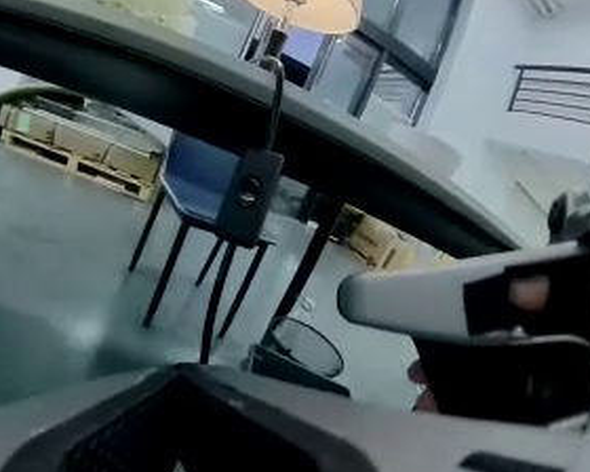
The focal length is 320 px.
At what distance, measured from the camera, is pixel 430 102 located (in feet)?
13.948

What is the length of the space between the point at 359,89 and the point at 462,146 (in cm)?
163.9

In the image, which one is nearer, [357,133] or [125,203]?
[357,133]

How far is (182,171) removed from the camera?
46.00 inches

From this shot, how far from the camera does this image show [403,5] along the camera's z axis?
3857 millimetres

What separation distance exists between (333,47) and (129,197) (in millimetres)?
3190

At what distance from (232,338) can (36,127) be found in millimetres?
1873

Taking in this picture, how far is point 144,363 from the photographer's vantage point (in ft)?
2.657

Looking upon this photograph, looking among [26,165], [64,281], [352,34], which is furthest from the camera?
[352,34]

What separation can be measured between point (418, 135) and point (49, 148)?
2194mm

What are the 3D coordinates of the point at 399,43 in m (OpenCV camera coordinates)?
(1.500, -2.419, 3.947)

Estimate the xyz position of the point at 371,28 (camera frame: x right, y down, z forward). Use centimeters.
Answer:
(111.7, -251.9, 373.5)

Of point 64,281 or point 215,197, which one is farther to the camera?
point 215,197

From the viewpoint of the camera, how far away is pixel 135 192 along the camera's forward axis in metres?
1.932

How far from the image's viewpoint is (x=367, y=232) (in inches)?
161.32

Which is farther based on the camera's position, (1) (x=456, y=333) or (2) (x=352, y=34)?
(2) (x=352, y=34)

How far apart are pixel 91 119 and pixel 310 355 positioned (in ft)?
6.487

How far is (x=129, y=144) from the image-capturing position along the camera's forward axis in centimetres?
187.1

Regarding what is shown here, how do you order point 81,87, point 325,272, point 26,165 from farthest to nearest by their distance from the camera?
point 325,272, point 26,165, point 81,87

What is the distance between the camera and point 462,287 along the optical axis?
12.3cm

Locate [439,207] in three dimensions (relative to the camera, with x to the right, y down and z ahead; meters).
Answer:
(0.154, -0.028, 0.352)

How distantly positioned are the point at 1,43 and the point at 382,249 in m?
3.908

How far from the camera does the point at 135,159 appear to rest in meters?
1.901
